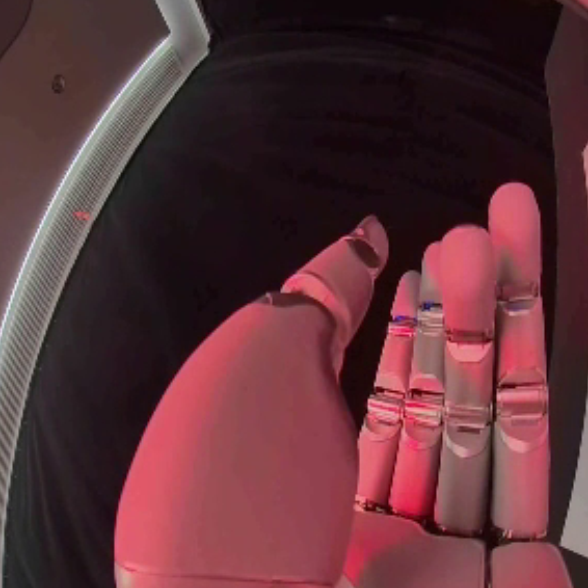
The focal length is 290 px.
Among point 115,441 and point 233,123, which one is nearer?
point 115,441

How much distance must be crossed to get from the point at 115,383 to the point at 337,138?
0.870m

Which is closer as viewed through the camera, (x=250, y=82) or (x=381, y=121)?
(x=381, y=121)

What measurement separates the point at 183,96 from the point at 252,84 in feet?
1.382

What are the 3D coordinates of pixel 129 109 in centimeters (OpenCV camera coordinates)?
(-77.3, -70.4, 113.3)

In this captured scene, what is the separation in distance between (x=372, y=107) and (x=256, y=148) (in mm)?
376

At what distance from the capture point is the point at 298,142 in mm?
830

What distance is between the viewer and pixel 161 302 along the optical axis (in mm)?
787

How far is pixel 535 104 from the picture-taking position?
62.4 cm

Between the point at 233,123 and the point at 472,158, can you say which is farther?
the point at 233,123

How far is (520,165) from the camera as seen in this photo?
56.9 centimetres

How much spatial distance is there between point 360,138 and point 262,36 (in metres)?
0.894

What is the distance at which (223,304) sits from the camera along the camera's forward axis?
0.707 m

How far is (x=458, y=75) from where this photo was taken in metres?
0.749

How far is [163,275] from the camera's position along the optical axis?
2.700ft

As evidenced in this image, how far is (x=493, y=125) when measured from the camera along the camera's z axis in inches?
25.16

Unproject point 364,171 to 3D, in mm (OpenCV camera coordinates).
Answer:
(178, -262, 710)

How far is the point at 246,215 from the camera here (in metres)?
0.788

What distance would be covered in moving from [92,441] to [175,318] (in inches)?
16.72

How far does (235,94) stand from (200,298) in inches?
28.87

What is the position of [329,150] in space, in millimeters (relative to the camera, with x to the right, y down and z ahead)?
(93, -330, 776)
